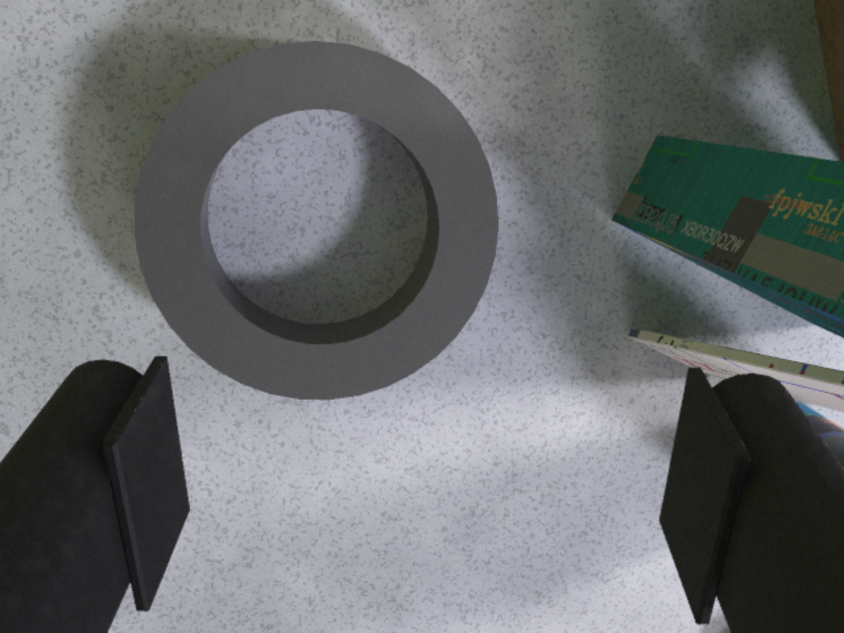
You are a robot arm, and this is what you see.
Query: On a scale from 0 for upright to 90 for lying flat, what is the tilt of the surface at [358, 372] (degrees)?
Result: 90
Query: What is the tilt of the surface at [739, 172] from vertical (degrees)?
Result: 0
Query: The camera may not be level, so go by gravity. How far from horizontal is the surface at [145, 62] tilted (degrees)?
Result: 0
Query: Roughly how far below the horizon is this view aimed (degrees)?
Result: 72
